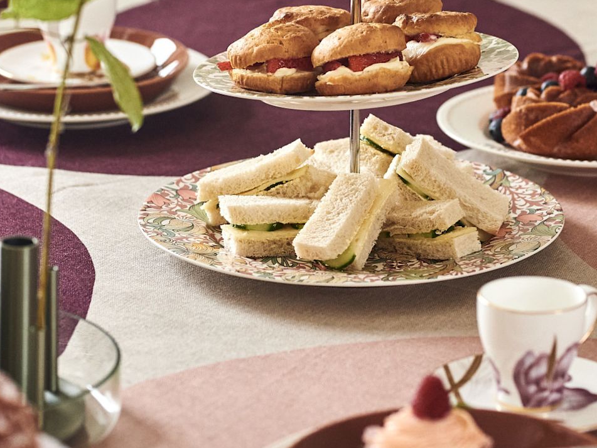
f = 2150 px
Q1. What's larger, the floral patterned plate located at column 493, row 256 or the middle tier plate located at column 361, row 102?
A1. the floral patterned plate

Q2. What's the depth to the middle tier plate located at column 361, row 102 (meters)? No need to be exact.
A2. 1.5 meters

